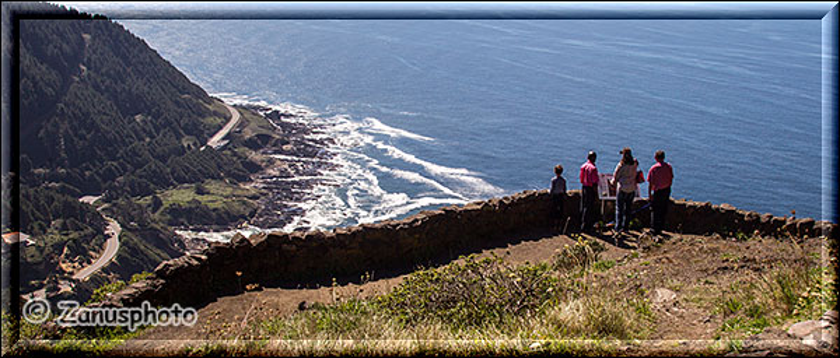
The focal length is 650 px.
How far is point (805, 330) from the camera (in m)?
5.902
